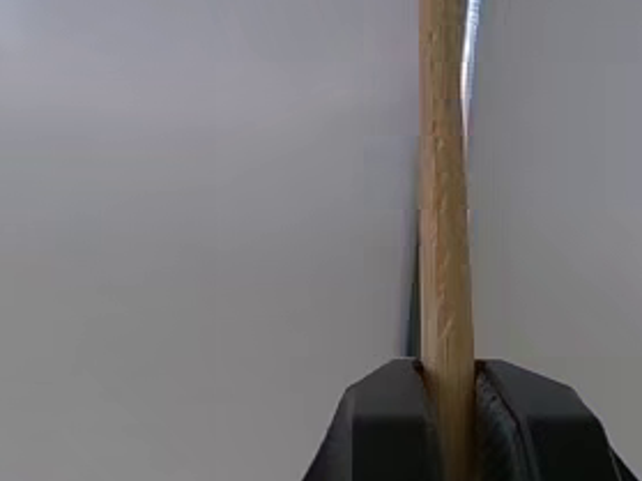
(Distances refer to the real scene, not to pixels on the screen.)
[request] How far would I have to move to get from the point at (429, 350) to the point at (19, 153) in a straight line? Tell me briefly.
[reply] About 15.6 in.
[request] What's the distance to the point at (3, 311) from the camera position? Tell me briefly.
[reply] The point at (3, 311) sits about 18.0 in away.
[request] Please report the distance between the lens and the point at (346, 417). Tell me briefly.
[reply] Depth: 3.1 in.
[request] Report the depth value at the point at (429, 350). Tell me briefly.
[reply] Roughly 3.8 in from the viewpoint.
